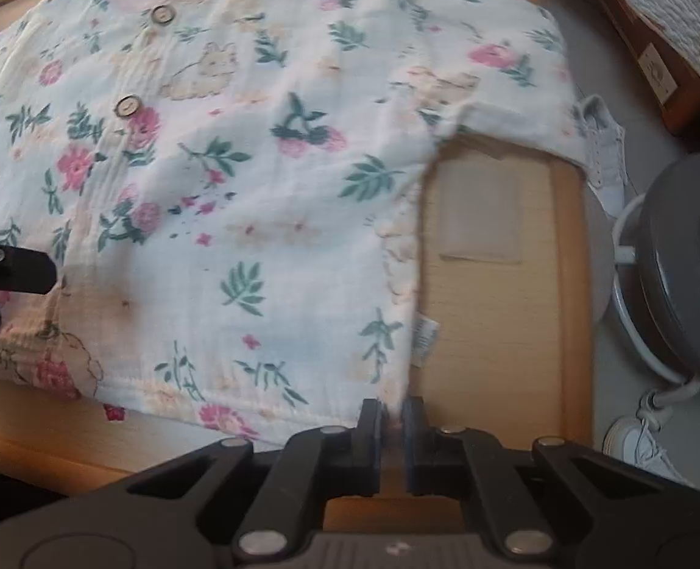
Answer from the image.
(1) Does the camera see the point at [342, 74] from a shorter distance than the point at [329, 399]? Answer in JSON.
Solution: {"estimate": false}
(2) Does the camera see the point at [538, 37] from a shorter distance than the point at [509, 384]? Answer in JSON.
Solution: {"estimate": false}
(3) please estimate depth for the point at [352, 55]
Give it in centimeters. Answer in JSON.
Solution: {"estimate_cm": 21.1}
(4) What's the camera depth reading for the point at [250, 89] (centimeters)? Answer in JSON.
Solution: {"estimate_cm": 21.5}
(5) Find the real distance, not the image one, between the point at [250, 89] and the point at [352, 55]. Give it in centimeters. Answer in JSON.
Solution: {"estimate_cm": 5.5}
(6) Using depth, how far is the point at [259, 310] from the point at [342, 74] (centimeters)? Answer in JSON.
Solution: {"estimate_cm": 12.2}
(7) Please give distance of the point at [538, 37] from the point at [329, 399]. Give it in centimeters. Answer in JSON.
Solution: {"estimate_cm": 22.3}
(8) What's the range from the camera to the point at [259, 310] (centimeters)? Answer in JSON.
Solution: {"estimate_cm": 18.7}
